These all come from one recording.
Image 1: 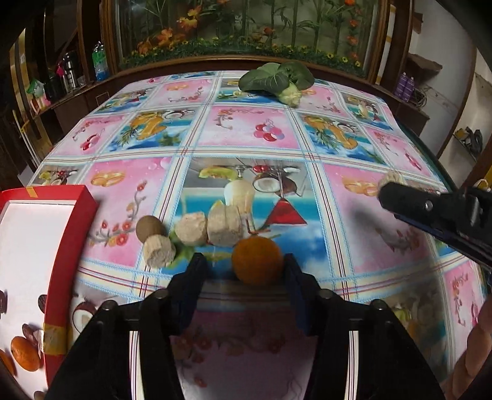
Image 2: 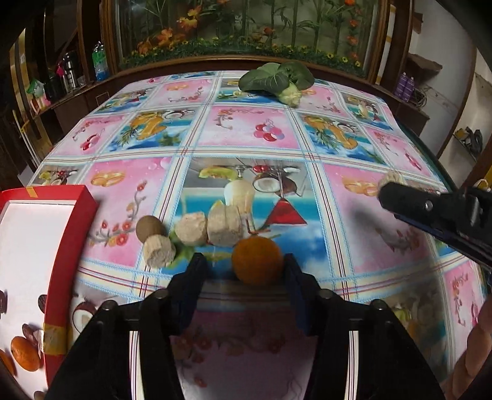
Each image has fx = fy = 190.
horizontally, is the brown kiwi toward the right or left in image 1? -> Left
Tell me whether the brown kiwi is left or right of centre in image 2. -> Left
